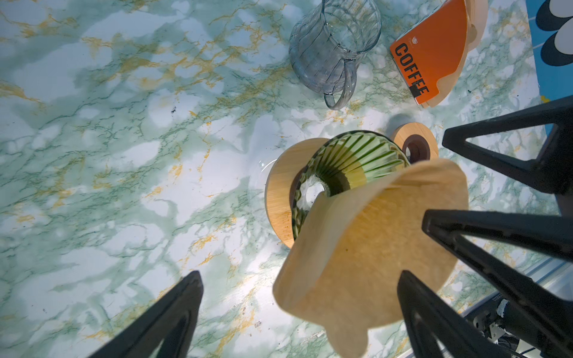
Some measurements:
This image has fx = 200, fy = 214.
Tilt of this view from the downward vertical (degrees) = 14
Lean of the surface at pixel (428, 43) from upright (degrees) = 2
